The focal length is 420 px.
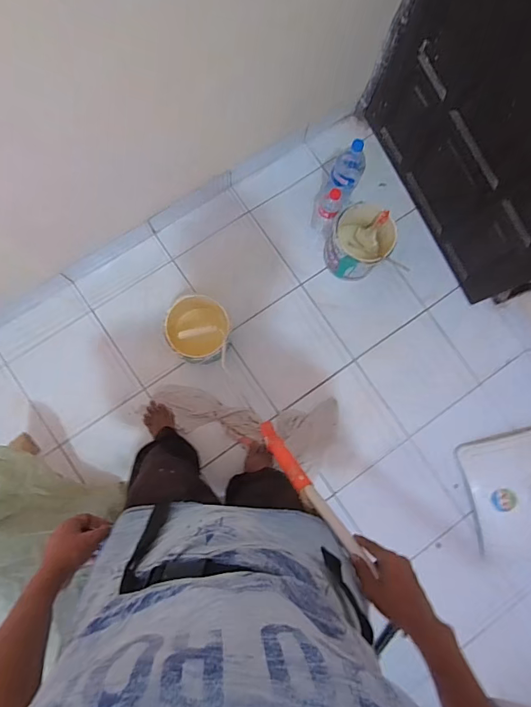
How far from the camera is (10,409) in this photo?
1392 millimetres

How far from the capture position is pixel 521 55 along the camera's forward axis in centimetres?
97.9

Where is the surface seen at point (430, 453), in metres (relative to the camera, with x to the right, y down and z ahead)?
(0.589, 0.358, 1.501)

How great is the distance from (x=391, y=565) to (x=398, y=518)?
1.011 m

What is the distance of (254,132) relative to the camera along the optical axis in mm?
1454

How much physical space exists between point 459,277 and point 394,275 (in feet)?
0.934

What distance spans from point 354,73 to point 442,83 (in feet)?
1.182

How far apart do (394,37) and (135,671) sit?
1.552m

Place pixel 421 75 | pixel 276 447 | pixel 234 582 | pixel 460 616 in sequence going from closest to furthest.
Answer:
pixel 234 582
pixel 276 447
pixel 421 75
pixel 460 616

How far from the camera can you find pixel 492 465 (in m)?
1.518

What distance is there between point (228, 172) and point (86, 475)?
1136 mm

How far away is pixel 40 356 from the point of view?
4.639ft

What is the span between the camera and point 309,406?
1438mm

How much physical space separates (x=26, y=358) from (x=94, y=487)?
498 millimetres

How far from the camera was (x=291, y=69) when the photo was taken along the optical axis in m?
1.359

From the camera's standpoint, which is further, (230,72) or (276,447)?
(230,72)

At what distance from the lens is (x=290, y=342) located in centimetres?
147.5

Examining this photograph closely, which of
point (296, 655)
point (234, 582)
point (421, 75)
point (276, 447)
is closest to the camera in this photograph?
point (296, 655)

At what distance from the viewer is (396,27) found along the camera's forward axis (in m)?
1.200

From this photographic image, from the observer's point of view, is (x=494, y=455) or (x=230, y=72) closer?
(x=230, y=72)

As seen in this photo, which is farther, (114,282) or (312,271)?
(312,271)

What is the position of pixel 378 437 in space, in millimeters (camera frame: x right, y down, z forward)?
(403, 300, 1491)

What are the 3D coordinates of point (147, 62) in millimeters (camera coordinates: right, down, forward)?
(-336, -831, 1199)
